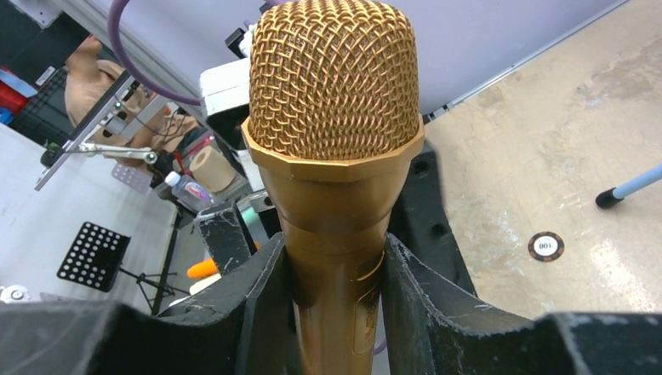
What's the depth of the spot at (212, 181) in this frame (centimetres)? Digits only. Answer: 115
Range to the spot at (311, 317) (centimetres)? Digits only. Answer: 13
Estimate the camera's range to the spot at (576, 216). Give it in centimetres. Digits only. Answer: 44
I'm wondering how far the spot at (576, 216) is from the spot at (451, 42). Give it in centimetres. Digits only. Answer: 37
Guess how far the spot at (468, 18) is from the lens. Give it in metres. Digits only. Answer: 0.63
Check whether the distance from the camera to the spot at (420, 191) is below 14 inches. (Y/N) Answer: Y
